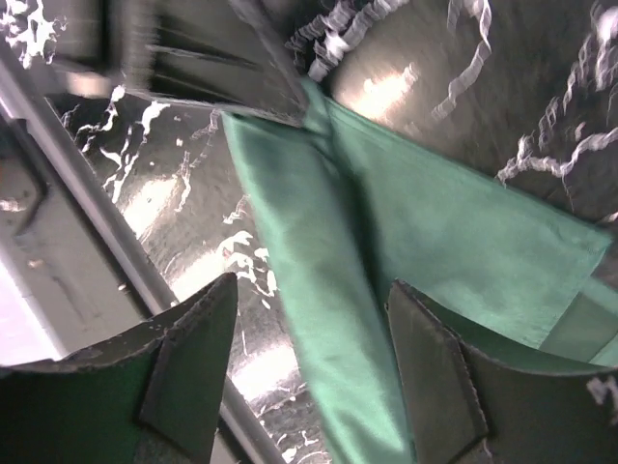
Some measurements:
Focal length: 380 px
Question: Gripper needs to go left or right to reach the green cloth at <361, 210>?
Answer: right

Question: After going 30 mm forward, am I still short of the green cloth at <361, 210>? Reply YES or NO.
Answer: YES

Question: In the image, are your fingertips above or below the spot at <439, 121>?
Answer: below

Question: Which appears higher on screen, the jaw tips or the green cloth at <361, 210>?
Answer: the green cloth at <361, 210>

